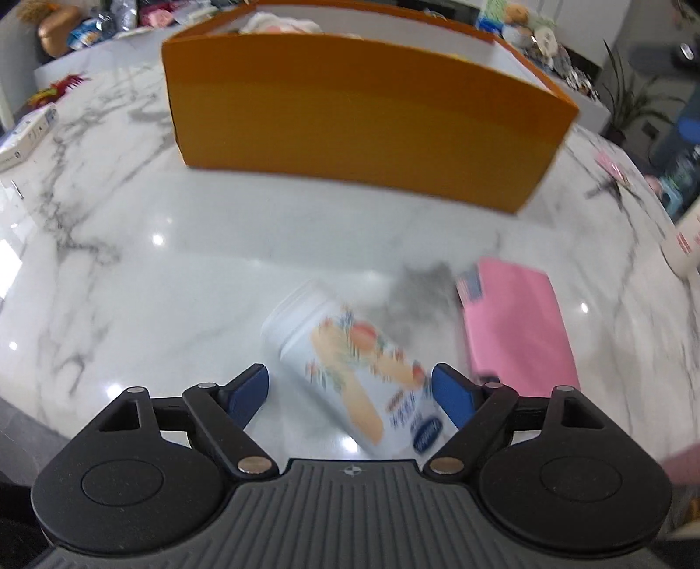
how far point [227, 250] from the flat pink pouch at [521, 328]
(in inches) Leave out the unit. 7.3
how far point [600, 430] from the white marble table at [131, 272]
(in inches) Leave out the unit. 9.6
how far point [267, 163] from point [475, 105]
(in inches) Leave out the unit. 6.1
how far point [105, 416] from point [589, 170]
(in inches) Leave out the unit. 21.4
Which would the camera see as farther away: the flat pink pouch at [521, 328] or point [105, 416]? flat pink pouch at [521, 328]
